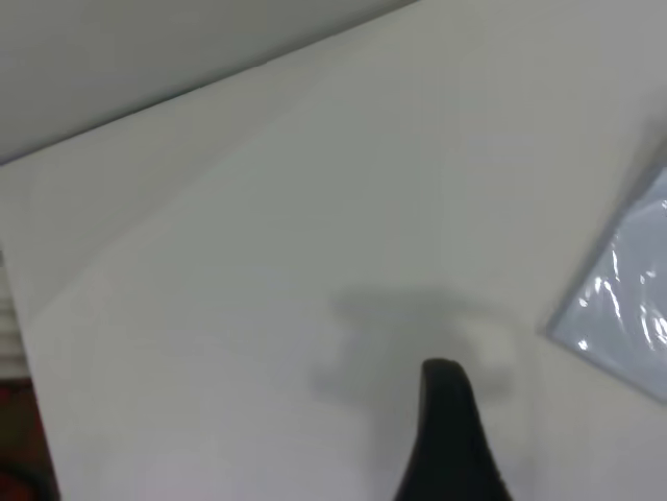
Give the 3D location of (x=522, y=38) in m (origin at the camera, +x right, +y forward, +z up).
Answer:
(0.165, 0.584, 0.200)

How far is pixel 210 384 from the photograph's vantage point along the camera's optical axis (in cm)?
59.2

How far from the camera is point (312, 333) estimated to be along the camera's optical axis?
0.583 metres

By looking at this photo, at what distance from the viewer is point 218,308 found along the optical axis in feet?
1.966

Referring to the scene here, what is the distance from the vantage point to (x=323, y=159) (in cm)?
60.0

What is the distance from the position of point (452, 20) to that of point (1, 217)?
0.480 m

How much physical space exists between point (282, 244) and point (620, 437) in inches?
13.16

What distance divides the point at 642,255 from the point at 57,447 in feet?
1.817

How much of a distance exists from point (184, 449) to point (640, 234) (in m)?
0.443

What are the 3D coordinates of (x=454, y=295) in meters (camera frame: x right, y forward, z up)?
(0.101, 0.567, -0.034)

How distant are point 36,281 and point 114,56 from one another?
0.239 metres

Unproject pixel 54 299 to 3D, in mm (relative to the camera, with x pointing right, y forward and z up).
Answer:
(-277, 625, -40)

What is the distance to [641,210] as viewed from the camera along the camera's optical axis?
54.5 cm

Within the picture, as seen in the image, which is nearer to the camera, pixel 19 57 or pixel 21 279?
pixel 19 57

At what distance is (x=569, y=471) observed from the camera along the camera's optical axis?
1.763 feet

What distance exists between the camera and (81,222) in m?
0.630

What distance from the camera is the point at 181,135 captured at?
2.051ft

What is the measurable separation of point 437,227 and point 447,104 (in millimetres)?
114

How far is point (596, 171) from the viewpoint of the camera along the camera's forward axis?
55.9 cm
